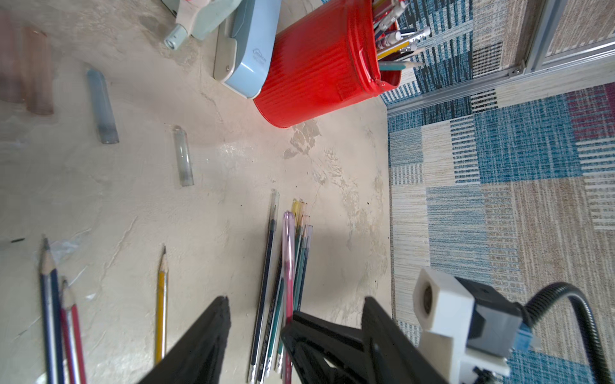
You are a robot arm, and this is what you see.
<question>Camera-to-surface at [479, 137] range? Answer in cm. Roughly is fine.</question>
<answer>~65 centimeters.</answer>
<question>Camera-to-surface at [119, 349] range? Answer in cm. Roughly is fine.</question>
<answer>~15 centimeters.</answer>
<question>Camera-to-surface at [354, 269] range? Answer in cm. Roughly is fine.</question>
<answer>~45 centimeters.</answer>
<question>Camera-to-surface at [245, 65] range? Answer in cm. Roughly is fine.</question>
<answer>~21 centimeters.</answer>
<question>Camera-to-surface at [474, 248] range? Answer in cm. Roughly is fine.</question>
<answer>~61 centimeters.</answer>
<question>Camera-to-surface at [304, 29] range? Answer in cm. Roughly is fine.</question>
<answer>~22 centimeters.</answer>
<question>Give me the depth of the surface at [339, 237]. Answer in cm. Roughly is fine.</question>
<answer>~41 centimeters.</answer>
